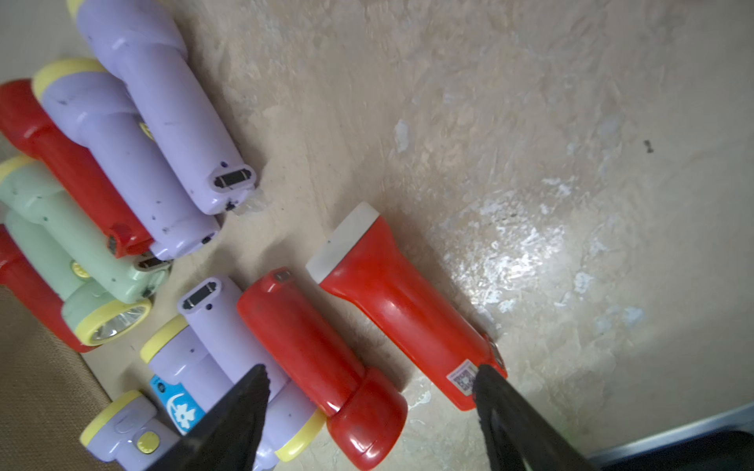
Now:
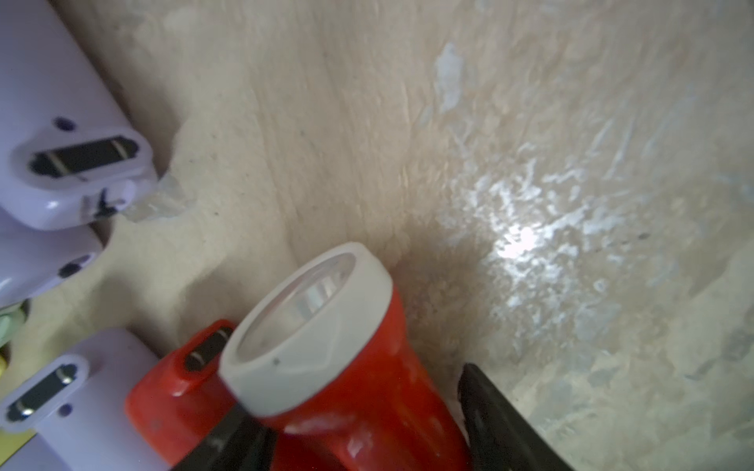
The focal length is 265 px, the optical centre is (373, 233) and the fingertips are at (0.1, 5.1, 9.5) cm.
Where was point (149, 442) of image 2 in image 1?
[248, 325]
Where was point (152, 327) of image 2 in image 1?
[241, 277]
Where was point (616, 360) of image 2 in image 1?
[513, 293]
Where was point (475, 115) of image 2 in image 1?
[416, 153]
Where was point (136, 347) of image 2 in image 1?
[236, 285]
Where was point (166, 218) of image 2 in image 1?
[255, 212]
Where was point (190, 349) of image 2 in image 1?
[275, 272]
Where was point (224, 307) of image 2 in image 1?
[283, 265]
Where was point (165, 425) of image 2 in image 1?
[260, 312]
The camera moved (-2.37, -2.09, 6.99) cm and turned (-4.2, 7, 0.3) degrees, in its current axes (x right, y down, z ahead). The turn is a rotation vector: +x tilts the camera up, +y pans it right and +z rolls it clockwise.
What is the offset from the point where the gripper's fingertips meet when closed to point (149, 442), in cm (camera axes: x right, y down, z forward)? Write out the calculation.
In image 1: (248, 325)
Lens distortion: small
Corrected for the turn = (248, 325) rotated by (4.2, -7, -0.3) degrees = (210, 310)
Parallax in y = 310 − 442 = -132 px
Pixels from centre = 310 − 233 = 77 px
Depth = (focal length × move down − pixels from centre × move ahead) ÷ parallax = (265 × (-2.09) − 77 × 6.99) ÷ (-132) = (-553.85 − 538.23) ÷ (-132) = -1092.08 ÷ (-132) = 8.3 cm
Right of the camera ≈ -7.0 cm
Down from the camera ≈ 6.1 cm
Offset = (right, down, depth) − fingertips = (-7.0, 6.1, 8.3) − (0.1, 5.1, 9.5) = (-7.1, 1.0, -1.2) cm
Between the fingers? no
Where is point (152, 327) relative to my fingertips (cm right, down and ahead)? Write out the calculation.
In image 1: (241, 277)
Lens distortion: small
Corrected for the turn = (241, 277) rotated by (4.2, -7, -0.3) degrees = (200, 260)
Parallax in y = 260 − 327 = -67 px
Pixels from centre = 260 − 233 = 27 px
Depth = (focal length × move down − pixels from centre × move ahead) ÷ parallax = (265 × (-2.09) − 27 × 6.99) ÷ (-67) = (-553.85 − 188.73) ÷ (-67) = -742.58 ÷ (-67) = 11.1 cm
Right of the camera ≈ -9.3 cm
Down from the camera ≈ 3.7 cm
Offset = (right, down, depth) − fingertips = (-9.3, 3.7, 11.1) − (0.1, 5.1, 9.5) = (-9.4, -1.4, 1.6) cm
Between the fingers? no
